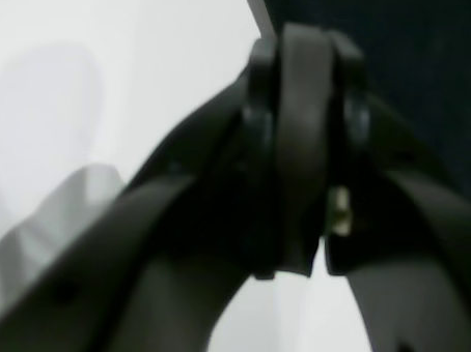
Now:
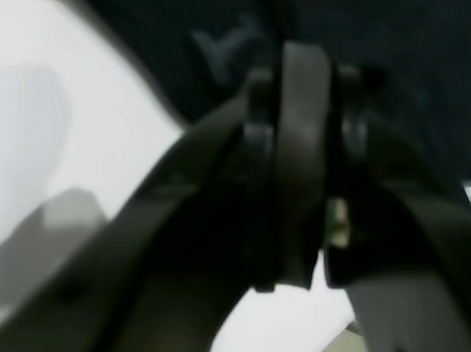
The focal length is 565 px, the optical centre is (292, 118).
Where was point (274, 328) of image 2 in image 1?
[322, 337]
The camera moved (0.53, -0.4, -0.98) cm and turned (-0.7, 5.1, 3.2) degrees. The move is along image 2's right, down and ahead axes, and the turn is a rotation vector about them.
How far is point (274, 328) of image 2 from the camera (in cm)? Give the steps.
Match in image 1: (322, 337)
Lens distortion: small
Without the rotation = (322, 337) rotated by (0.7, -5.1, -3.2) degrees = (284, 328)
Parallax in x = 284 - 274 = 10 px
Pixels from centre = 284 - 292 = -8 px
Depth = (focal length * move right - pixels from centre * move ahead) / parallax = (565 * 0.53 - (-8) * (-0.98)) / 10 = (299.45 - 7.84) / 10 = 291.61 / 10 = 29.2 cm
